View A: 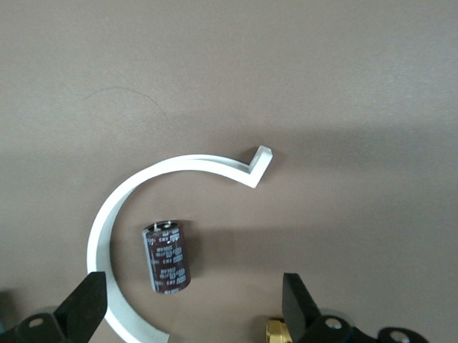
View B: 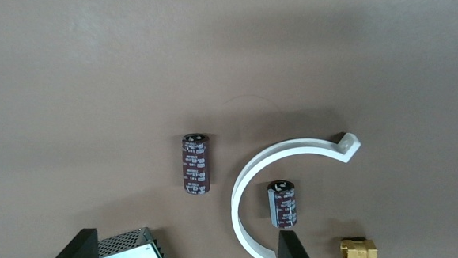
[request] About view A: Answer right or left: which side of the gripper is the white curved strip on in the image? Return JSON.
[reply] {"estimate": "left"}
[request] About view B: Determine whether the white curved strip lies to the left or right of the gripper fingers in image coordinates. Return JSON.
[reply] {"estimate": "right"}
